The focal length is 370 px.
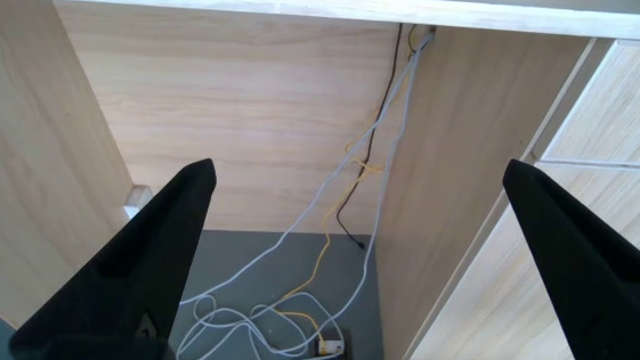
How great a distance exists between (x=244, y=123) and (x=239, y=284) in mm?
519

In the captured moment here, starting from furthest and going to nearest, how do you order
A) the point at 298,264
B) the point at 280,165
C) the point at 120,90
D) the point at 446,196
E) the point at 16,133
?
the point at 298,264
the point at 280,165
the point at 120,90
the point at 16,133
the point at 446,196

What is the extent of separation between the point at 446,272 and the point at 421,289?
15.1 centimetres

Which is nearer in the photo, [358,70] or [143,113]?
[358,70]

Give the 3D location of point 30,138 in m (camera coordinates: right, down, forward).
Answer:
(-0.564, -0.081, 0.786)

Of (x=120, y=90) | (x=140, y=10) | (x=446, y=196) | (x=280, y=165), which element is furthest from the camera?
(x=280, y=165)

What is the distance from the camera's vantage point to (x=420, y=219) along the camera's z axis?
2.549ft

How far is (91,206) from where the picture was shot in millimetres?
988

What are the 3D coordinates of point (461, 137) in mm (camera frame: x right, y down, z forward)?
(218, -65, 577)

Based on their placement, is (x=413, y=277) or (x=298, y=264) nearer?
(x=413, y=277)

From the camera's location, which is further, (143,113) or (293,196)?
(293,196)

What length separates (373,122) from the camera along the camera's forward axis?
0.996 meters

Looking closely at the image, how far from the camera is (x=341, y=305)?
1.175 metres

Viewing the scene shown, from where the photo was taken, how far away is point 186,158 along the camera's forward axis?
1.126 metres

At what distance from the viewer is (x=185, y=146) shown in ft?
3.584

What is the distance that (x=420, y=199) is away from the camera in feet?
2.567

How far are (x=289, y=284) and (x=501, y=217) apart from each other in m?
0.883

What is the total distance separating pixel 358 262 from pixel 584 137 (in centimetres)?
98.1

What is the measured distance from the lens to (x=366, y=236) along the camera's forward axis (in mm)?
1328

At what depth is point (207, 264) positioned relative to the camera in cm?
126.6

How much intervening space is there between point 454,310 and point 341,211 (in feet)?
2.127

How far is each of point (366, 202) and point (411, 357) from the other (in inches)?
19.72

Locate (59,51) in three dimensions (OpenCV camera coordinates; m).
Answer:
(-0.554, -0.274, 0.859)
